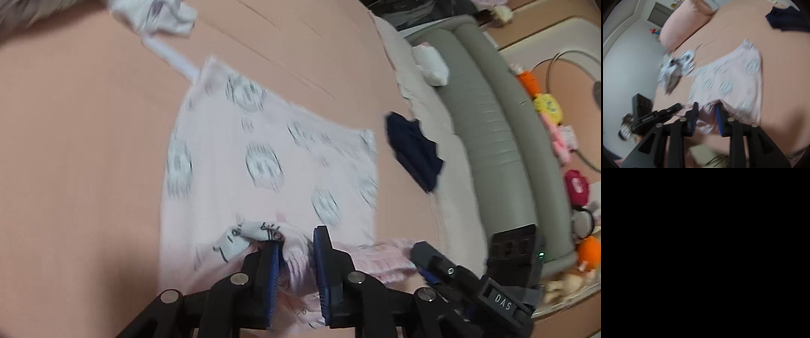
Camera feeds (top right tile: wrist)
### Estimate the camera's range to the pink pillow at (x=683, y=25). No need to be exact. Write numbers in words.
Sixty-four centimetres

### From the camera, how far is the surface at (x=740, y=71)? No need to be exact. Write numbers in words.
Twenty-one centimetres

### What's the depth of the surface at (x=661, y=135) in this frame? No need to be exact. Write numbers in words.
Five centimetres

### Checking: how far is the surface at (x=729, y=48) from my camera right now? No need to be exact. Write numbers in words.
Twenty-eight centimetres

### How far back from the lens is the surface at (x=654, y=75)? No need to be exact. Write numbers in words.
One hundred seventy-two centimetres

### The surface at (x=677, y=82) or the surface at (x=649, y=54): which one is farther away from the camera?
The surface at (x=649, y=54)

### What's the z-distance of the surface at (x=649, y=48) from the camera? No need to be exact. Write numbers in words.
One hundred sixty-four centimetres

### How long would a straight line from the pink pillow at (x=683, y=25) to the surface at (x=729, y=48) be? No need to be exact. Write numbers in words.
Sixty-eight centimetres

